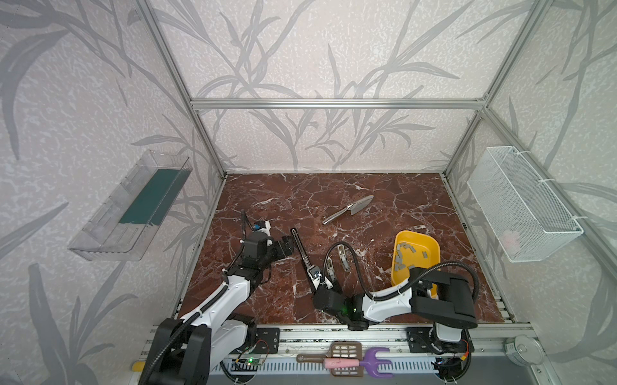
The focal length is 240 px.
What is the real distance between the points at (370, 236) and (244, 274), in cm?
55.7
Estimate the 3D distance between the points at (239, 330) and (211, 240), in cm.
47.6
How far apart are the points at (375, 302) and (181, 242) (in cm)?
78.7
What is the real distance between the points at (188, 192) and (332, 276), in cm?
68.5
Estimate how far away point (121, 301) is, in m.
0.670
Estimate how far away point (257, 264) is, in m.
0.672
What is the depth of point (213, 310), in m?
0.485
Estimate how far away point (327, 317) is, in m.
0.803
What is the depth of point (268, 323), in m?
0.793
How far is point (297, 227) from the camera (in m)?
1.029
